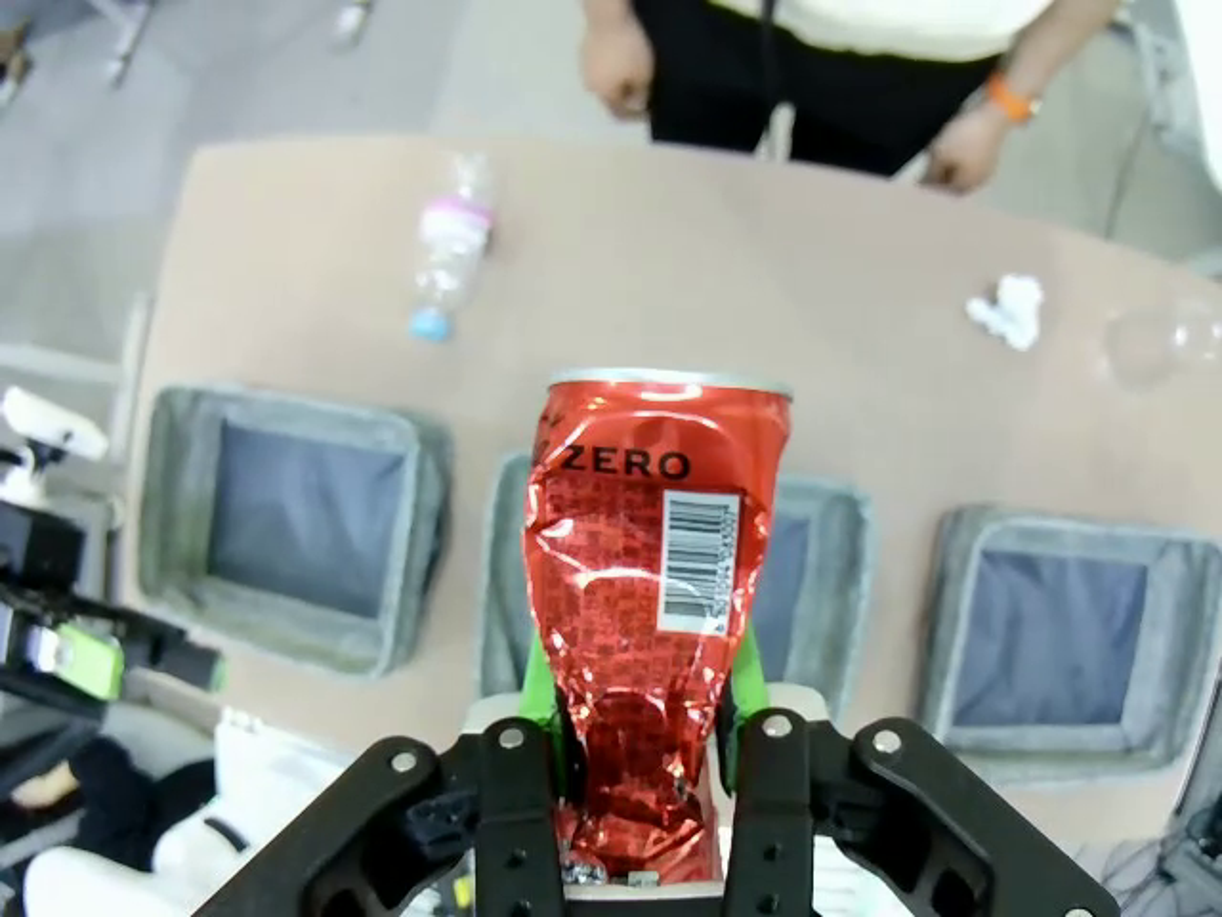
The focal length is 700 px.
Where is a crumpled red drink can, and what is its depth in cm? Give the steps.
Location: (659, 612)
Endpoints: (532, 604), (739, 639)
Span in the image = sqrt((739 - 532)**2 + (639 - 604)**2) = 210 px
True span ~ 3.6 cm
Distance from the camera = focal length * true span / span in the image = 700 * 3.6 / 210 = 12.0 cm
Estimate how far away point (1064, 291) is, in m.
0.538
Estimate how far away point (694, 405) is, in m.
0.109
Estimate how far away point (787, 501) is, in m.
0.558
